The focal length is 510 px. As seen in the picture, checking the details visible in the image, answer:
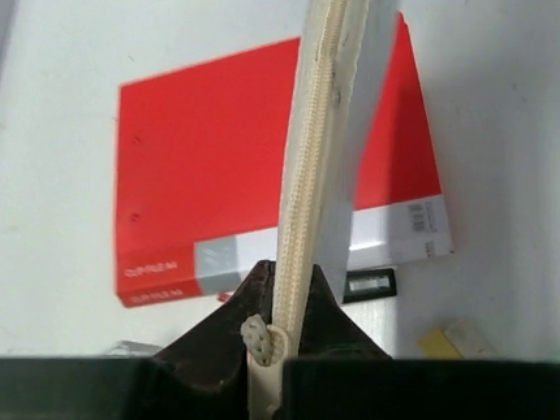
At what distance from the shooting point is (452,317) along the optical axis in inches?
16.07

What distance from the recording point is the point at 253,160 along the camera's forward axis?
0.492 meters

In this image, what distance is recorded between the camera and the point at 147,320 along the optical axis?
1.627ft

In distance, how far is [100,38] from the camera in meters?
0.614

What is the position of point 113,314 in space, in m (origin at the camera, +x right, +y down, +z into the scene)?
(-0.162, 0.102, 0.509)

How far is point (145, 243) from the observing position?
1.639ft

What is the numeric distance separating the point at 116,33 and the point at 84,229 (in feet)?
0.773

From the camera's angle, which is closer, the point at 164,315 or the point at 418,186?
the point at 418,186

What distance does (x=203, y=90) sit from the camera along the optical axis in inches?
21.26

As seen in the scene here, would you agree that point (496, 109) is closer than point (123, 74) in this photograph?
Yes

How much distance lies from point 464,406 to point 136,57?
612mm

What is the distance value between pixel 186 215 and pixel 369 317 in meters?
0.197

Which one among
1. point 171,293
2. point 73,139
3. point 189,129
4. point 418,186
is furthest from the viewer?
point 73,139

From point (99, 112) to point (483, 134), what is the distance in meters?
0.409

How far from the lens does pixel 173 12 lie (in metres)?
0.590

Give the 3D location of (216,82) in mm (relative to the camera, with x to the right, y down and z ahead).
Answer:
(-65, -133, 538)

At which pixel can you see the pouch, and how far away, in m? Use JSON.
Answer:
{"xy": [326, 98], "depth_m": 0.120}

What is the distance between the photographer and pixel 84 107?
593mm
